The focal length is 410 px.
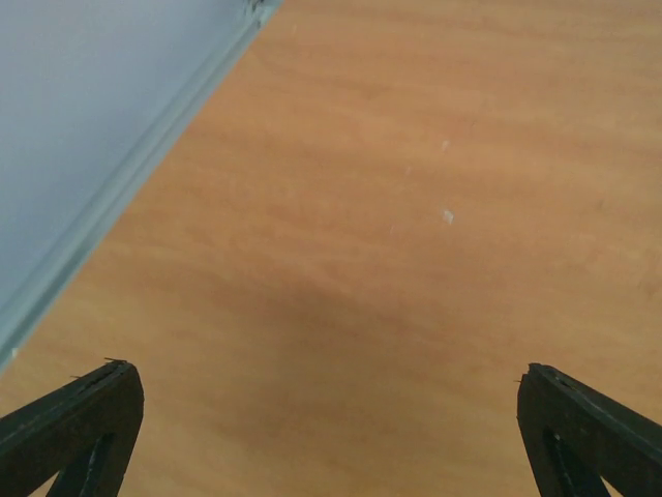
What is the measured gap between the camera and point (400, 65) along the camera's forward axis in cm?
33.1

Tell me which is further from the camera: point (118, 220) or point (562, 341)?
point (118, 220)

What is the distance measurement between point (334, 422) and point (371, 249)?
0.097m

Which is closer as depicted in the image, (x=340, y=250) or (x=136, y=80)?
(x=340, y=250)

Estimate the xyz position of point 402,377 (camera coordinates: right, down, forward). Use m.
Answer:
(0.036, 0.063, 0.194)

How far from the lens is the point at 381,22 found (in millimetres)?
370

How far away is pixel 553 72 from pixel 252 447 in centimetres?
33.6

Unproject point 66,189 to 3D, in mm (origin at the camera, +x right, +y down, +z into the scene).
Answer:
(-190, -40, 293)

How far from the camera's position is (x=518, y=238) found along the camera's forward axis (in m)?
0.232

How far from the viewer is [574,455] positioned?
0.079m

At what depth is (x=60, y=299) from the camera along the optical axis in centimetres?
23.0

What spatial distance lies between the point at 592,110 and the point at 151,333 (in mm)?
326

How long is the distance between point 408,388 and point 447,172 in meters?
0.142

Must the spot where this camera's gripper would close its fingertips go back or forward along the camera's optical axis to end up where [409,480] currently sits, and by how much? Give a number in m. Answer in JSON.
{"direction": "forward", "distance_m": 0.075}

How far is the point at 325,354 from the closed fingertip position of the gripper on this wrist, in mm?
109

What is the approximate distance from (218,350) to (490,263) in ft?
0.506

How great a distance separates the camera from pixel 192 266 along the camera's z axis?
23.7 cm

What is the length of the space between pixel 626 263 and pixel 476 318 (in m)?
0.092

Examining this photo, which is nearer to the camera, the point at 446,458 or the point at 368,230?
the point at 446,458

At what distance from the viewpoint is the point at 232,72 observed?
0.341 meters

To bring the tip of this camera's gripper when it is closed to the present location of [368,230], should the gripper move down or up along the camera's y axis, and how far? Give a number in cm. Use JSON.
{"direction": "up", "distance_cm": 4.3}

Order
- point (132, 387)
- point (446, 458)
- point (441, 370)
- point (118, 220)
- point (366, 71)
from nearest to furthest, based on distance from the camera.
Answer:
point (132, 387), point (446, 458), point (441, 370), point (118, 220), point (366, 71)

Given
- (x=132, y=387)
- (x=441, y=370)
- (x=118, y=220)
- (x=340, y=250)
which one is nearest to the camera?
(x=132, y=387)

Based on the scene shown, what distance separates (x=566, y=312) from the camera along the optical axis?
20.6 cm

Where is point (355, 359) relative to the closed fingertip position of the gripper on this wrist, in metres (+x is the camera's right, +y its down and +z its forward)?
(0.013, 0.023, 0.105)

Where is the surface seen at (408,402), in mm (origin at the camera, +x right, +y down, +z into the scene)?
(37, 73, 187)

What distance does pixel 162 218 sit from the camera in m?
0.258
